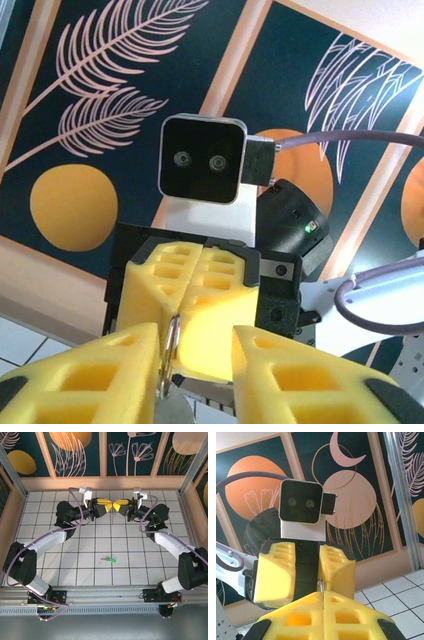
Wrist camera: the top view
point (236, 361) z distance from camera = 8.2 cm.
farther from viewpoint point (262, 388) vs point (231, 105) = Point (231, 105).
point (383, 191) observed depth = 69.2 cm.
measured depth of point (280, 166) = 67.7 cm.
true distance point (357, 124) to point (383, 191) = 13.9 cm.
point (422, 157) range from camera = 68.3 cm.
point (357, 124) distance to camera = 66.7 cm.
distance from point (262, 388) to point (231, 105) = 63.4 cm.
